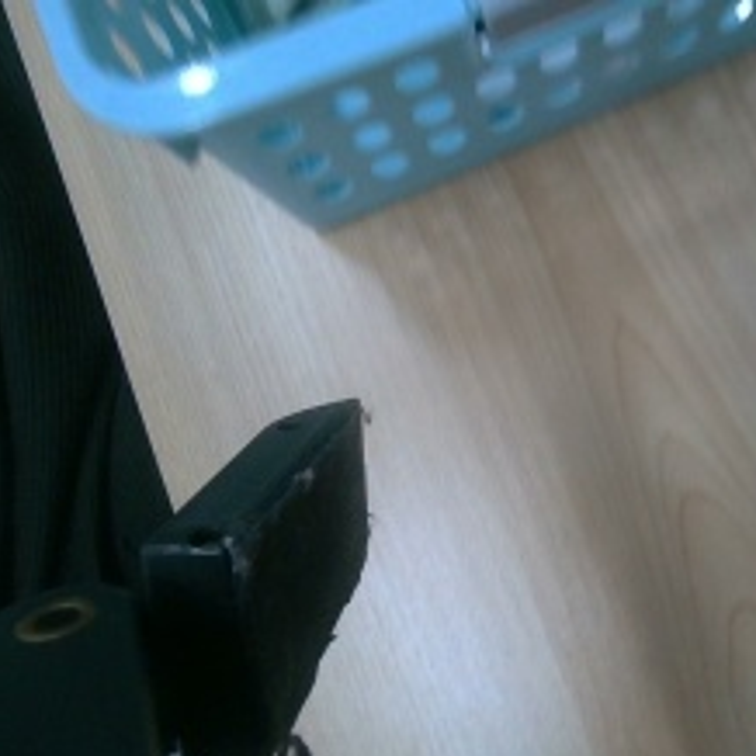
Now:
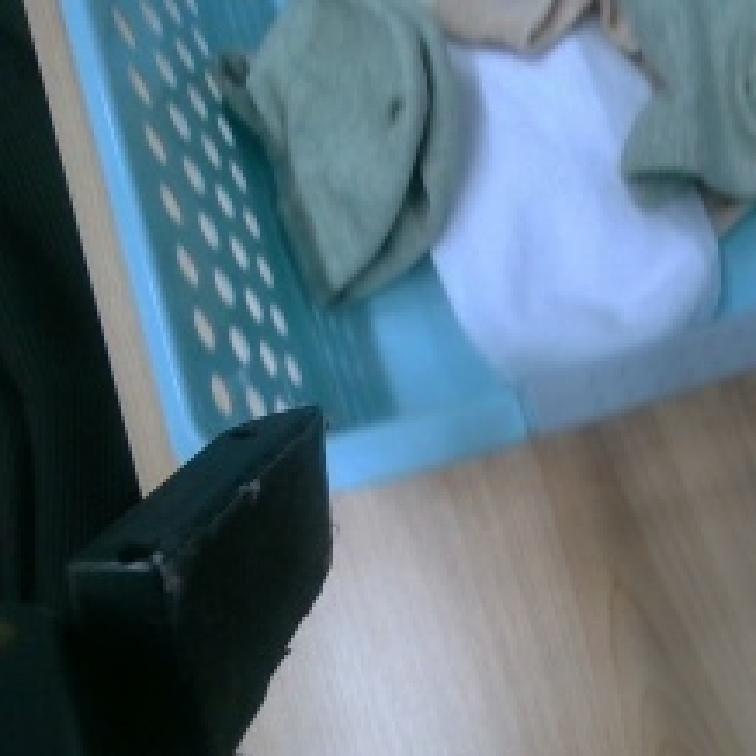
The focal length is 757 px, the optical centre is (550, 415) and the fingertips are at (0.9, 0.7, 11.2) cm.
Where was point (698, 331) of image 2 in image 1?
out of view
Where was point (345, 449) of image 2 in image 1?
[250, 64]
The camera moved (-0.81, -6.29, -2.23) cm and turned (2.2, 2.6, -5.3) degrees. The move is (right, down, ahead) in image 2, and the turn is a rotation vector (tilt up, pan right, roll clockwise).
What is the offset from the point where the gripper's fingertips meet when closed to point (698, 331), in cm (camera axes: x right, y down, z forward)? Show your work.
In image 1: out of view, so can't triangulate
Depth ≈ 14.5 cm
Right of the camera = (x - centre x) * depth / focal length = (698 - 550) * 14.5 / 757 = 2.8 cm
Down from the camera = (y - centre y) * depth / focal length = (331 - 415) * 14.5 / 757 = -1.6 cm
From the fingertips = (right, down, depth) - fingertips = (2.8, -1.6, 14.5) - (0.9, 0.7, 11.2) = (1.9, -2.3, 3.3) cm
Between the fingers? no
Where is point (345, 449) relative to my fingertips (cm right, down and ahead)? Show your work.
In image 1: (250, 64)
Lens distortion: small
With the camera's turn undone = (250, 64) rotated by (-2.2, -2.6, 5.3) degrees = (248, 65)
Shift in y = 65 - 449 = -384 px
Pixels from centre = 65 - 415 = -350 px
Depth = (focal length * move down - pixels from centre * move ahead) / shift = (757 * (-6.29) - (-350) * (-2.23)) / (-384) = (-4761.53 - 780.5) / (-384) = -5542.03 / (-384) = 14.4 cm
Right of the camera = (x - centre x) * depth / focal length = (345 - 550) * 14.4 / 757 = -3.9 cm
Down from the camera = (y - centre y) * depth / focal length = (449 - 415) * 14.4 / 757 = 0.6 cm
From the fingertips = (right, down, depth) - fingertips = (-3.9, 0.6, 14.4) - (0.9, 0.7, 11.2) = (-4.8, -0.1, 3.2) cm
Between the fingers? no
